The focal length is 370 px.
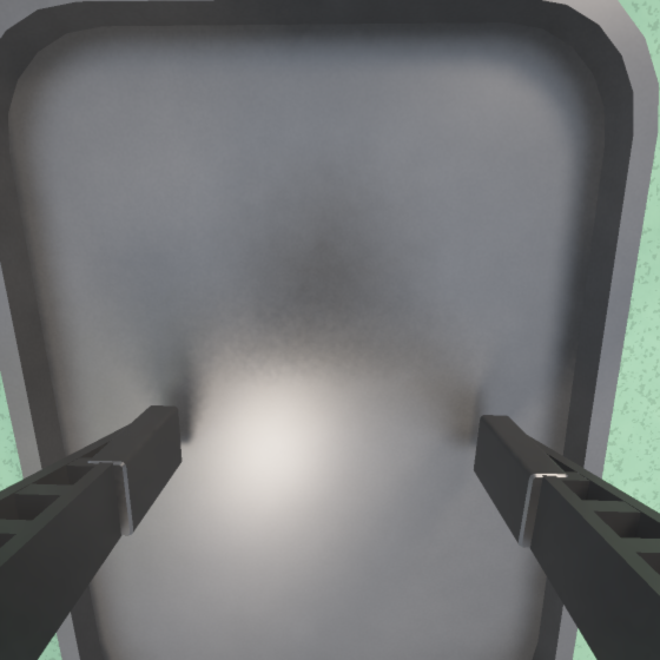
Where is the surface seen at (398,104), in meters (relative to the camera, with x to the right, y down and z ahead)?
(0.017, -0.055, 0.091)

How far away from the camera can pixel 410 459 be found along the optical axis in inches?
4.40

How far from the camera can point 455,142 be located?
93mm

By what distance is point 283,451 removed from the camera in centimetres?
11.1

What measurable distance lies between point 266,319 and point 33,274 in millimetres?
62

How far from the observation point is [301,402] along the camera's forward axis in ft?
0.352

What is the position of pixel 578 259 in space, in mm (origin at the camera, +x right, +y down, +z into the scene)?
(66, -19, 99)

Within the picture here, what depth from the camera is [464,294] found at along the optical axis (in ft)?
0.332

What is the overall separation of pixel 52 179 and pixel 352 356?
89mm

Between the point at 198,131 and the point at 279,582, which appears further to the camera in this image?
the point at 279,582

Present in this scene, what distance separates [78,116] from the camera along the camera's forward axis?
0.298 feet

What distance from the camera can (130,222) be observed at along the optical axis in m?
0.096

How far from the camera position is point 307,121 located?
0.092m

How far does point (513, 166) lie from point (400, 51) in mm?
39

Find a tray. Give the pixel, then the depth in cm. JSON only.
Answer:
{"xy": [319, 301], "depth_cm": 10.1}

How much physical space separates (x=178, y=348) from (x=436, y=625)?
0.124 meters
